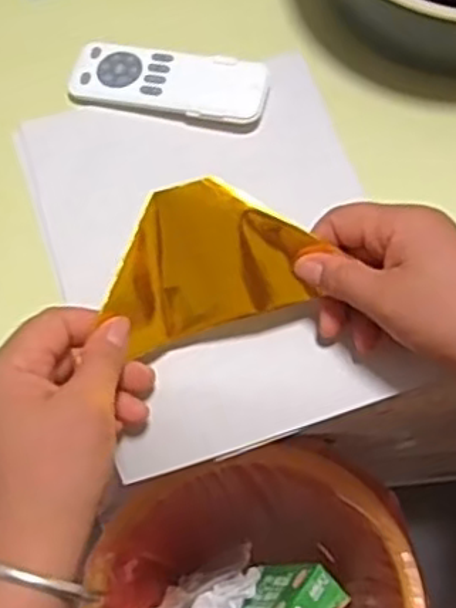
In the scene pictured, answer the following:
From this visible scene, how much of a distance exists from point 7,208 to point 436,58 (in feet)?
0.964

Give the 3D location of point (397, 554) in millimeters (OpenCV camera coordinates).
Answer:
(131, 193, 628)

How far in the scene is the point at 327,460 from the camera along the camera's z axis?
2.135ft

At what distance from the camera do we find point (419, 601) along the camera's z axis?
0.609 metres

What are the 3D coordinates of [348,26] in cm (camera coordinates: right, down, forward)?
(8.2, -18.8, 54.2)

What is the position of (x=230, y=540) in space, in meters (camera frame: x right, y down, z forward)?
(0.004, 0.206, 0.722)

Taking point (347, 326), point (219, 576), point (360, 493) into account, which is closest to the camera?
point (347, 326)

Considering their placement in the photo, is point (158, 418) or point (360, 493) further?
point (360, 493)

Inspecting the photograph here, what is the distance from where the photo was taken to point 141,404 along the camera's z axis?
0.438m

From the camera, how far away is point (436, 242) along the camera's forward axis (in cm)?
39.2

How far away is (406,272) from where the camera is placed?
1.279 feet

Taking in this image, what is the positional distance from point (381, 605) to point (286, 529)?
10.1 centimetres

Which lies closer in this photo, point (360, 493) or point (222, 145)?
point (222, 145)

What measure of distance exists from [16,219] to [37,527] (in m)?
0.202

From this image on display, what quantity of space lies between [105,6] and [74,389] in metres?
0.311

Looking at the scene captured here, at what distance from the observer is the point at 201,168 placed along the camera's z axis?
52.0 centimetres

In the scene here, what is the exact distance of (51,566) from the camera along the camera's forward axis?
0.369 meters

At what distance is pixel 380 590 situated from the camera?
0.648 m

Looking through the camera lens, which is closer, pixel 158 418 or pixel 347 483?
pixel 158 418

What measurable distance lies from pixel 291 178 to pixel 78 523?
0.817 feet

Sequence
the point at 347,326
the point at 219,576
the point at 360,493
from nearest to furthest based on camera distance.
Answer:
the point at 347,326, the point at 360,493, the point at 219,576

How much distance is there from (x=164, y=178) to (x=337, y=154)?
0.111 meters

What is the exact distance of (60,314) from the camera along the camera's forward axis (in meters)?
0.415
